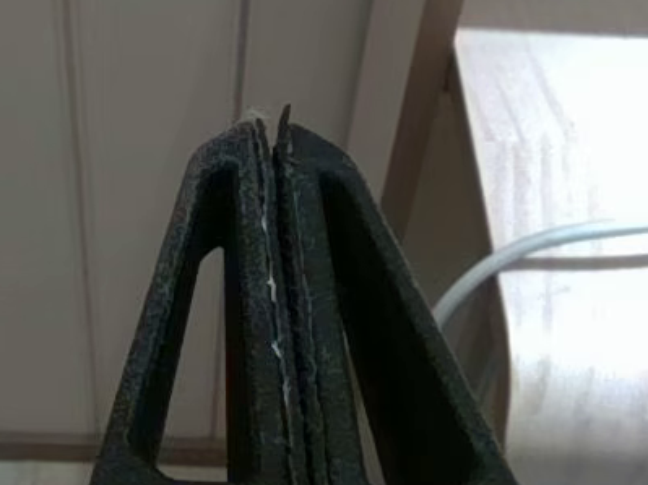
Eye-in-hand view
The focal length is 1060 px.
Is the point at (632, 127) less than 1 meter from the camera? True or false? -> True
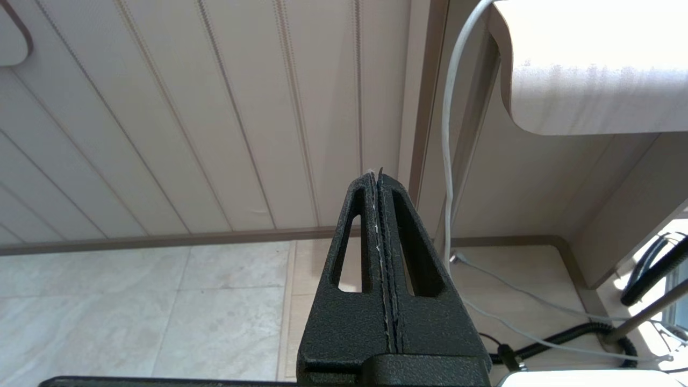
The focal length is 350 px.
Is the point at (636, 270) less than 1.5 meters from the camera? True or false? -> True
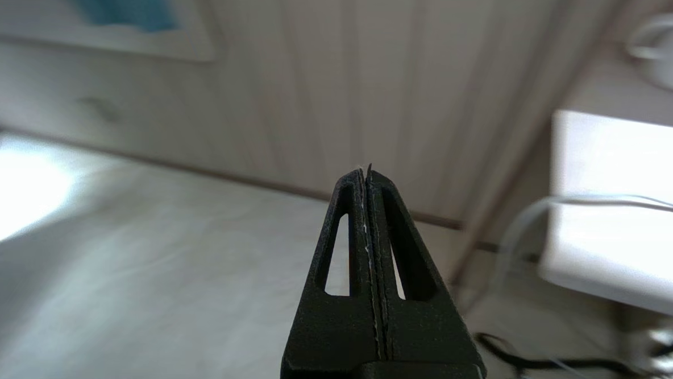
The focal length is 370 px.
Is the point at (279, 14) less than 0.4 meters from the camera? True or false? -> False
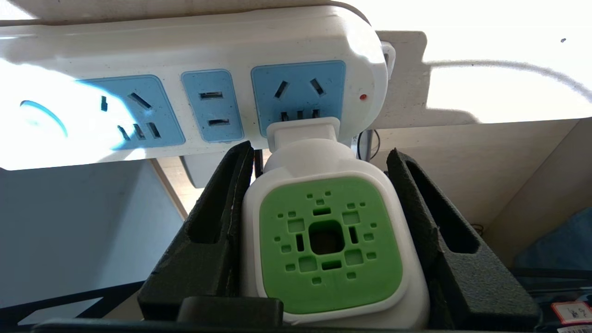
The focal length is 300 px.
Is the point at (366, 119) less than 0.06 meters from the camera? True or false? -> False
